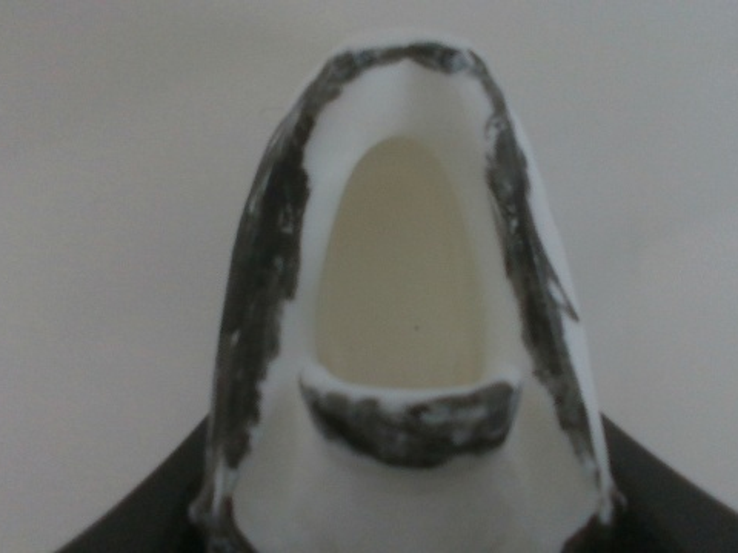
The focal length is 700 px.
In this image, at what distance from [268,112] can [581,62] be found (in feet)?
0.23

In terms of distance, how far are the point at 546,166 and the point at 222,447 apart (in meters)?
0.09

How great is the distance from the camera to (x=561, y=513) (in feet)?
0.30

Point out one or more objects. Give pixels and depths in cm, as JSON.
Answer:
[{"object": "shoe", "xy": [408, 292], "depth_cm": 13.5}]

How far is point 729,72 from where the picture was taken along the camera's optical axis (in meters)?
0.15

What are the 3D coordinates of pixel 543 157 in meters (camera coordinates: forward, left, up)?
(0.152, -0.038, 0.026)

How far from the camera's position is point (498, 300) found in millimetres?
129

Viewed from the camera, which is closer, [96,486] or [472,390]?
[472,390]

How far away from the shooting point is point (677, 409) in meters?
0.15

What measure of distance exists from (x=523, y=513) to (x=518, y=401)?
21 mm

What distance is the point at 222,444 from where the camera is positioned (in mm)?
99

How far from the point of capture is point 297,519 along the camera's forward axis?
75 millimetres

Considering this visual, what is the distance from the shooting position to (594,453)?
0.10 m

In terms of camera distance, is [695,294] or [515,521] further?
[695,294]

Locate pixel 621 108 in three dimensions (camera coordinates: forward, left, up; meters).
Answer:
(0.152, -0.055, 0.037)

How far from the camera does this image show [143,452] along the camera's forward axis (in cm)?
14.4
